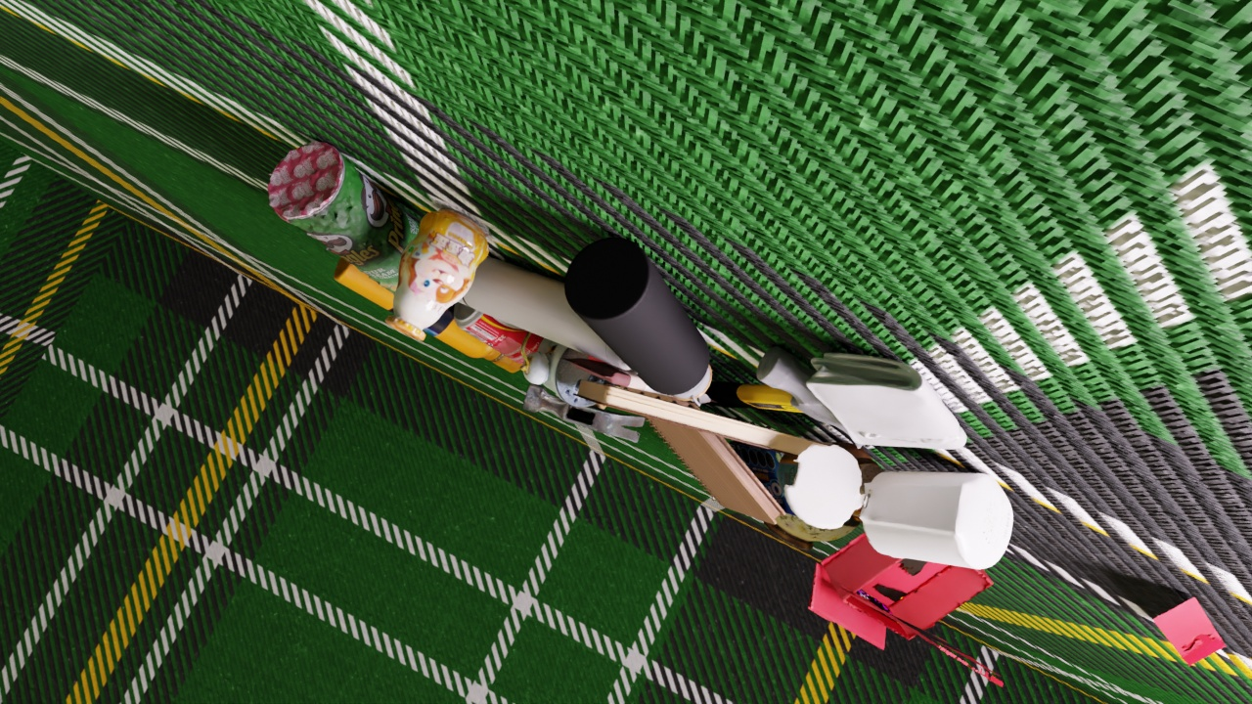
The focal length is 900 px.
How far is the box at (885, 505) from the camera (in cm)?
74.2
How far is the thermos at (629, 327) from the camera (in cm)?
69.1
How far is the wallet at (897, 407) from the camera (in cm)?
61.3
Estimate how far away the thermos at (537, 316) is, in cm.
81.4
